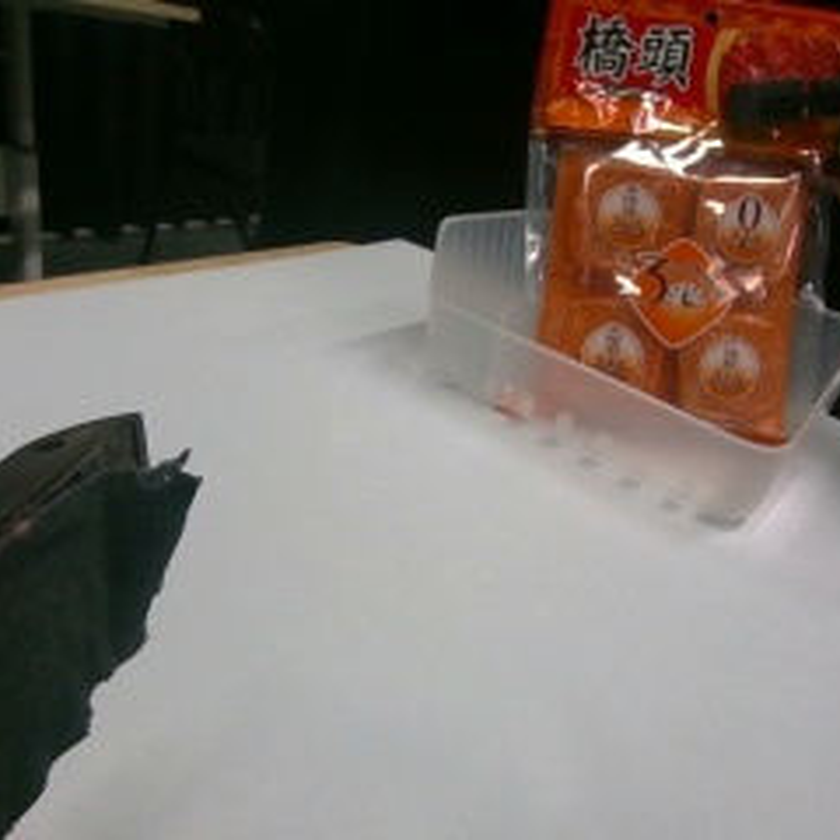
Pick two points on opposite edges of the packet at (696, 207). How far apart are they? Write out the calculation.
Physical size ≈ 17.0 cm
Endpoints: (532, 176), (825, 232)
Size in pixels = √((825 - 532)² + (232 - 176)²) = 298 px
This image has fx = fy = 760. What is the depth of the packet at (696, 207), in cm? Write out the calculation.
Distance from the camera = focal length × physical size / size in pixels = 760 × 17.0 / 298 = 43.4 cm
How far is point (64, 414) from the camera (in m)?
0.354
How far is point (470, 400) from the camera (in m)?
0.455
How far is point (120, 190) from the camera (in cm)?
242.2
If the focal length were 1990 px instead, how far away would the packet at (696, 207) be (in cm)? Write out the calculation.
Distance from the camera = focal length × physical size / size in pixels = 1990 × 17.0 / 298 = 113.5 cm
